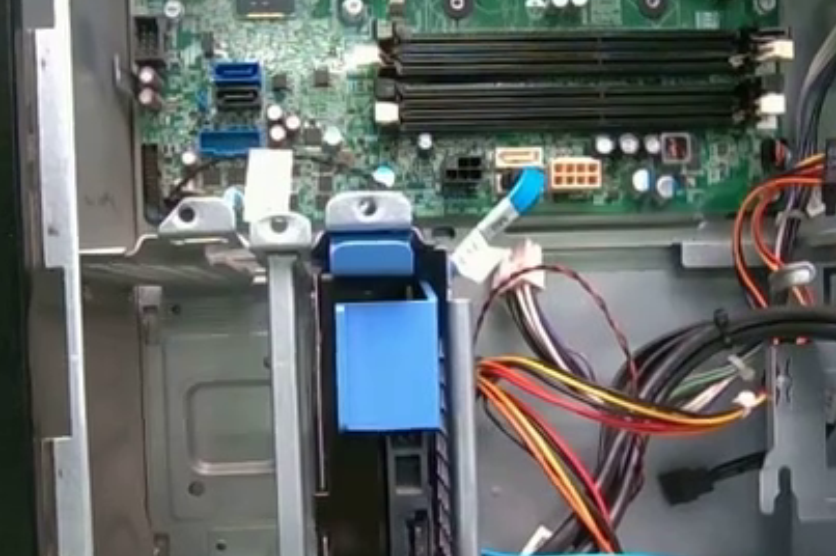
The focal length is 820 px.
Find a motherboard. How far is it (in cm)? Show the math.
Pixel: (415, 7)
Edge pixels: (135, 21), (776, 21)
Size in pixels = 776 - 135 = 641 px
Physical size ≈ 24.2 cm
Distance = focal length * physical size / size in pixels = 820 * 24.2 / 641 = 31.0 cm
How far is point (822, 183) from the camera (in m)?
0.28
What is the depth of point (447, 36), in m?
0.30
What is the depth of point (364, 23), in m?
0.31
